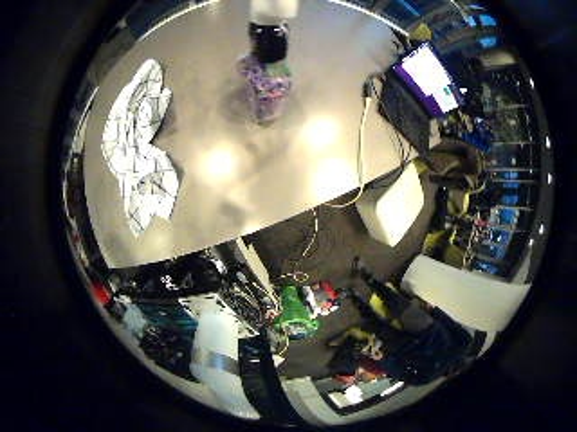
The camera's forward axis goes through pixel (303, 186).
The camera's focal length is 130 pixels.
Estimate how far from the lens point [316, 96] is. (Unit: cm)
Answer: 32.2 centimeters
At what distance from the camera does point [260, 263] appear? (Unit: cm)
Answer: 78.7 centimeters
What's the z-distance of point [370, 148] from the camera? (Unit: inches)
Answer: 14.8 inches
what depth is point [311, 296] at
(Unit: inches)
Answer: 36.8 inches
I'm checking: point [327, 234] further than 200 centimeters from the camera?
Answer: no
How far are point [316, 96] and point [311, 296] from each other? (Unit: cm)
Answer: 136.3 centimeters
